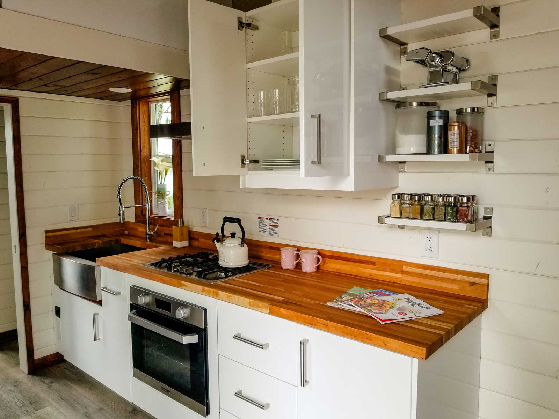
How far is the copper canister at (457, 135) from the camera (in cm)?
172.3
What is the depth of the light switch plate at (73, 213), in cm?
342.0
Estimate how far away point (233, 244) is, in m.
2.395
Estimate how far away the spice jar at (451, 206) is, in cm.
176.5
